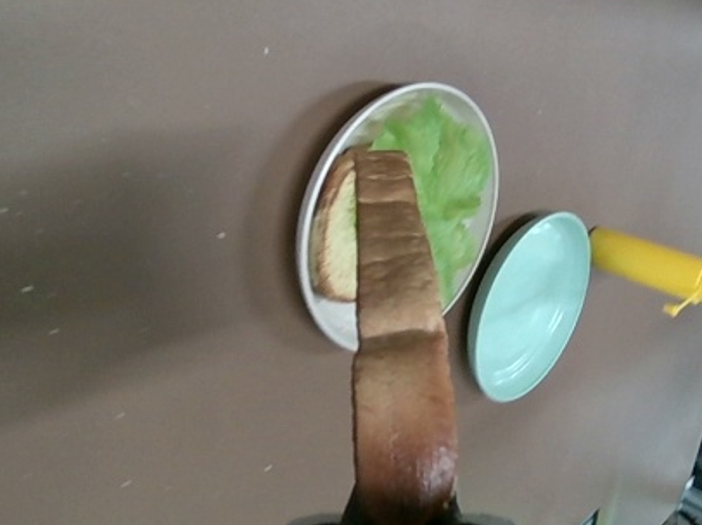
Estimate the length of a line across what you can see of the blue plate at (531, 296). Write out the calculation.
True size ≈ 20.3 cm
Opposite edges: (484, 391), (572, 215)
Size in the image = √((572 - 484)² + (391 - 215)²) = 197 px
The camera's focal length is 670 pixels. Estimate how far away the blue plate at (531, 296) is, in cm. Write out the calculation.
Depth = focal length · true size / size in the image = 670 · 20.3 / 197 = 69.0 cm
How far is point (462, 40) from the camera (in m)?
0.52
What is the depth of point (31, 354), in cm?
32.9
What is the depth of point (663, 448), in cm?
139.0
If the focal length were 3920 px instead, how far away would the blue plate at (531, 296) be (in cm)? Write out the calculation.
Depth = focal length · true size / size in the image = 3920 · 20.3 / 197 = 403.9 cm
